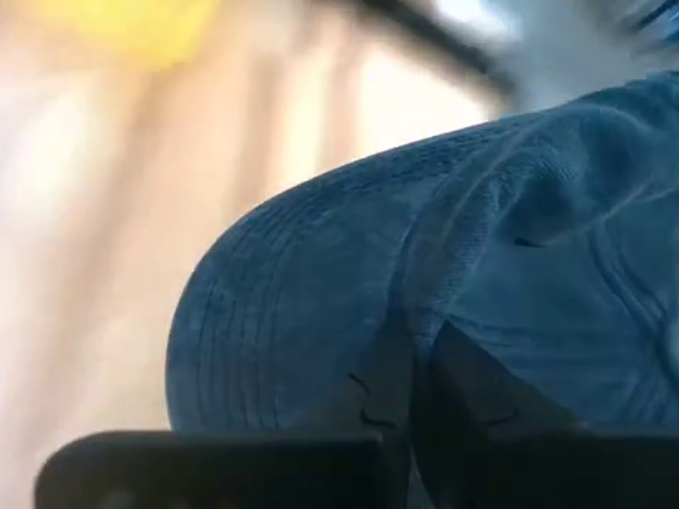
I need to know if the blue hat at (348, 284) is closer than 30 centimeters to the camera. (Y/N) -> Y
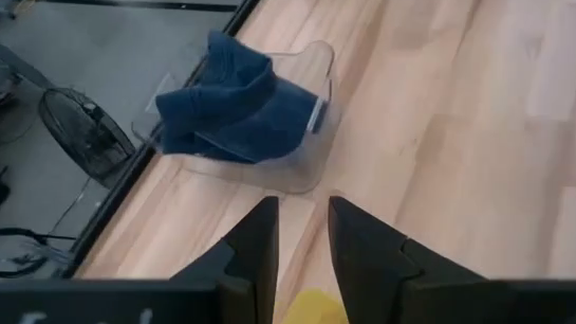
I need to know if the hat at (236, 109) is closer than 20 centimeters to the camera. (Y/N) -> N
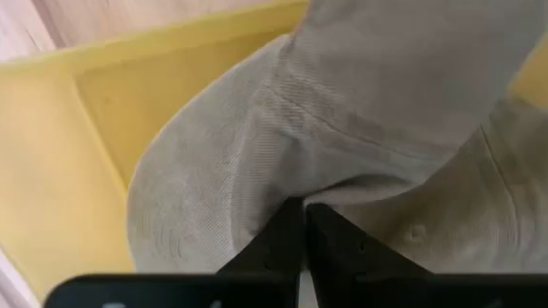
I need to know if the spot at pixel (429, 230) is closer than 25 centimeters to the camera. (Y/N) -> Y
